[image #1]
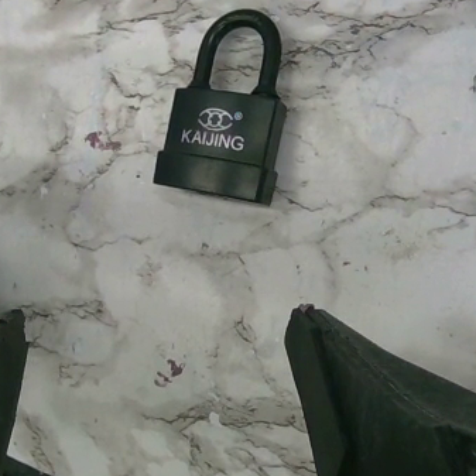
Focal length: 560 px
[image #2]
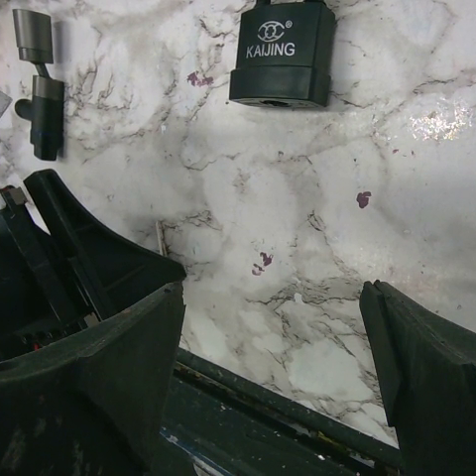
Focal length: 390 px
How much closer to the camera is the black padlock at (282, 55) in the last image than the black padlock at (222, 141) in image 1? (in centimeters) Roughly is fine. 5
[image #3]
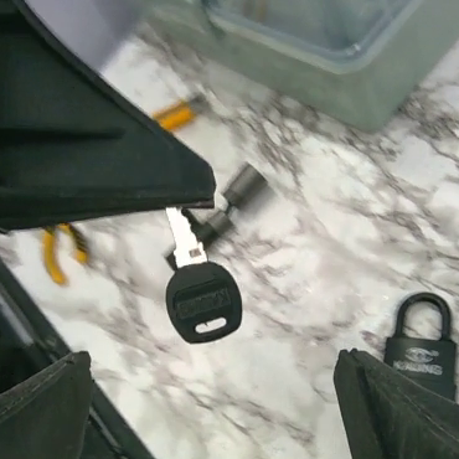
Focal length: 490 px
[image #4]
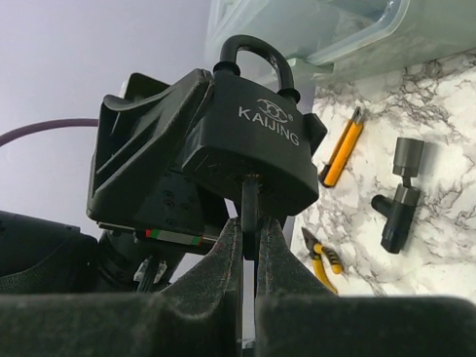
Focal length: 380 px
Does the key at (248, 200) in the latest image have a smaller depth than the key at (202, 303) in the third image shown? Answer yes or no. yes
